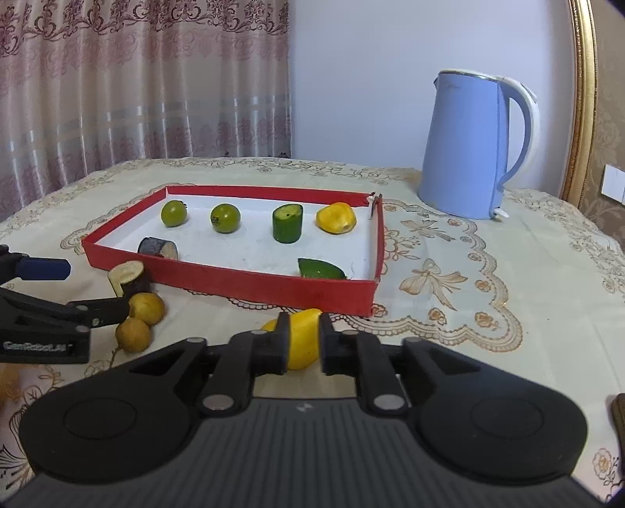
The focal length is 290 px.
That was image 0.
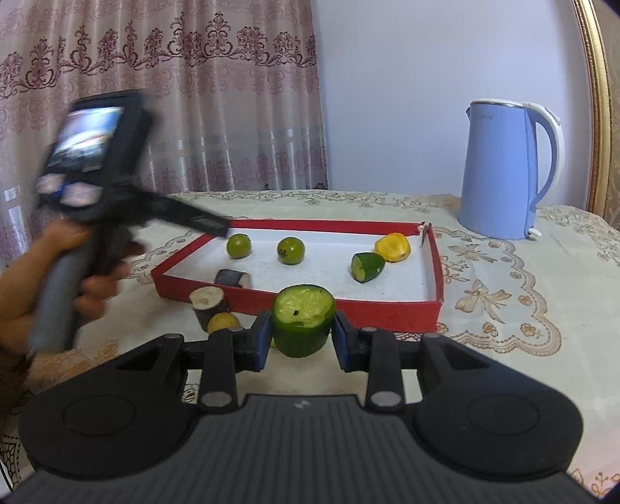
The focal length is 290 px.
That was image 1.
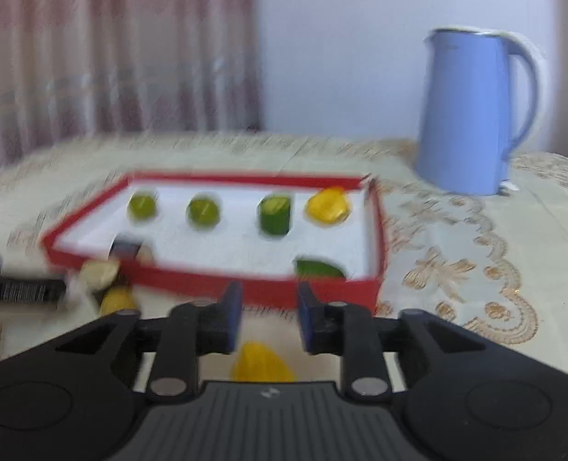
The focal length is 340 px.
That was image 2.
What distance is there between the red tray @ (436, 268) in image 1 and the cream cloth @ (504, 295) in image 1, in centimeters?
9.1 centimeters
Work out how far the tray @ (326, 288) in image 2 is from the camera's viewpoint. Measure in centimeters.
22.9 centimeters
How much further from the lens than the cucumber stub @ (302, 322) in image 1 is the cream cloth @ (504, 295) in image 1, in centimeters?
13.5 centimeters
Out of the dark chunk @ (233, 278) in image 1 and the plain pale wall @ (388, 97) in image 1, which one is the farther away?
the plain pale wall
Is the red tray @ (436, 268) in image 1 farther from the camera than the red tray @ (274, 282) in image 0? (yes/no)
yes
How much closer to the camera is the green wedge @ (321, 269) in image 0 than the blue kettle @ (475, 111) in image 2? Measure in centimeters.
15.1 centimeters
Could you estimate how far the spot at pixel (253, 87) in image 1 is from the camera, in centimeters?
111.5 centimeters
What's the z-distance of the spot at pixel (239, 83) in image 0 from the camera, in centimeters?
114.2 centimeters
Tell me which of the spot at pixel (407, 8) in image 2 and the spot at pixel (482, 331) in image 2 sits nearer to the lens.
the spot at pixel (482, 331) in image 2
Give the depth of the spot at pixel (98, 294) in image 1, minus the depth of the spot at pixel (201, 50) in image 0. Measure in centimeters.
-74.1 centimeters
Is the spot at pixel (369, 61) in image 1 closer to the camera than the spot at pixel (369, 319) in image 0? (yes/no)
no
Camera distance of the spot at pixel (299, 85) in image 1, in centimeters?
127.8 centimeters
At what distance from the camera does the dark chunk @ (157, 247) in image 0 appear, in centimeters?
24.5 centimeters
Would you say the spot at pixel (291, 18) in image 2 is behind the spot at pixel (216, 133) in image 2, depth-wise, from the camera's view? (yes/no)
no
